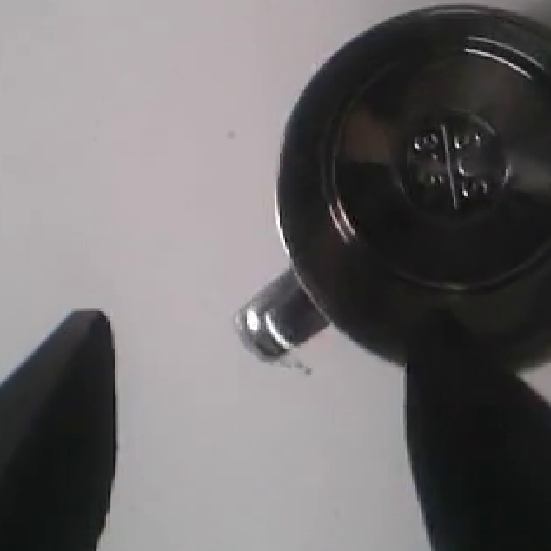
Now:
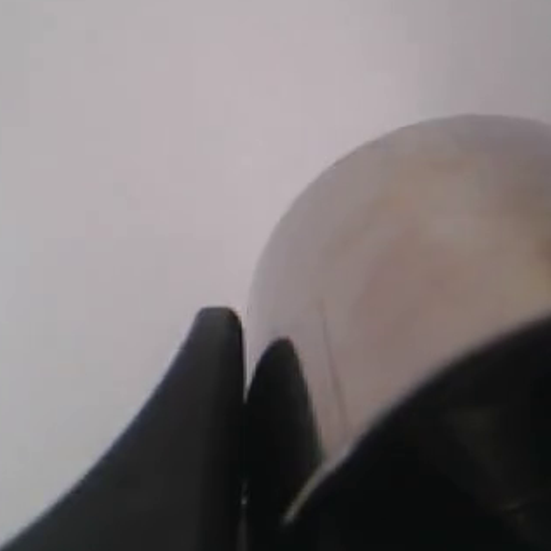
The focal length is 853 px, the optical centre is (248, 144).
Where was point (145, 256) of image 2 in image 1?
[33, 224]
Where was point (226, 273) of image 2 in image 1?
[105, 235]
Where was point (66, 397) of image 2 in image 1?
out of view
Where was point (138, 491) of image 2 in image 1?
on the gripper
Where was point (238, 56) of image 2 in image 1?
[112, 51]
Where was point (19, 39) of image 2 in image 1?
out of view
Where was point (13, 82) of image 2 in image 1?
out of view
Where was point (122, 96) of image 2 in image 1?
[11, 87]
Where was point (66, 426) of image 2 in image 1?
out of view
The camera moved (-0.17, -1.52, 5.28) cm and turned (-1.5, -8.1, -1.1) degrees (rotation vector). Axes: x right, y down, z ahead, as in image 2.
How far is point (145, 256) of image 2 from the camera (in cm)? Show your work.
In image 1: (33, 224)
Lens distortion: small
With the camera's turn undone = (33, 224) rotated by (1.5, 8.1, 1.1) degrees = (157, 197)
Shift in y = 197 − 256 = -59 px
Pixels from centre = 197 − 144 = 53 px
Depth = (focal length × move down − pixels from centre × move ahead) ÷ shift = (853 × (-1.52) − 53 × 5.28) ÷ (-59) = (-1296.56 − 279.84) ÷ (-59) = -1576.4 ÷ (-59) = 26.7 cm
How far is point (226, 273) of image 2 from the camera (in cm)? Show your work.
In image 1: (105, 235)
Lens distortion: small
With the camera's turn undone = (105, 235) rotated by (1.5, 8.1, 1.1) degrees = (226, 210)
Shift in y = 210 − 273 = -63 px
Pixels from centre = 210 − 144 = 66 px
Depth = (focal length × move down − pixels from centre × move ahead) ÷ shift = (853 × (-1.52) − 66 × 5.28) ÷ (-63) = (-1296.56 − 348.48) ÷ (-63) = -1645.04 ÷ (-63) = 26.1 cm
